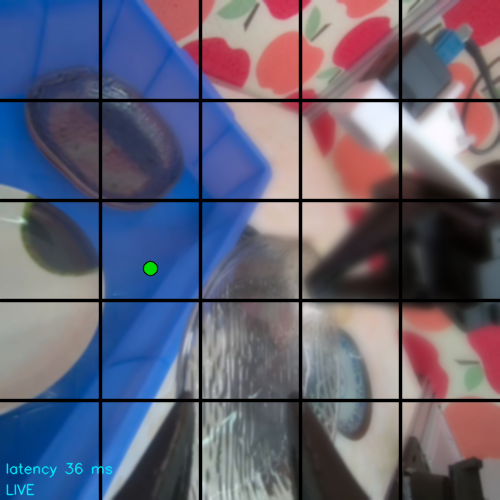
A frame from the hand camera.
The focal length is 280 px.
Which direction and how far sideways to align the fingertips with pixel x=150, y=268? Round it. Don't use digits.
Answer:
left nine centimetres
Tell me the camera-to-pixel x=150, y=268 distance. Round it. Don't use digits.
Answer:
thirty centimetres
